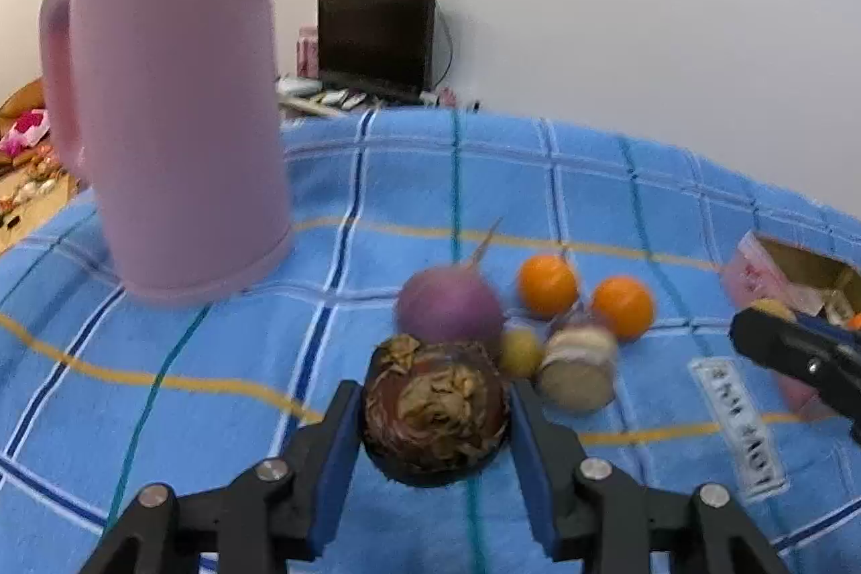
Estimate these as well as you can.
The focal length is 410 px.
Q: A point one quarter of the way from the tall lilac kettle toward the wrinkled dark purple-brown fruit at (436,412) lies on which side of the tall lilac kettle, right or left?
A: Right
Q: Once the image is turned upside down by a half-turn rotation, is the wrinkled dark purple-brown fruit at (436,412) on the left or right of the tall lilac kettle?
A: Left
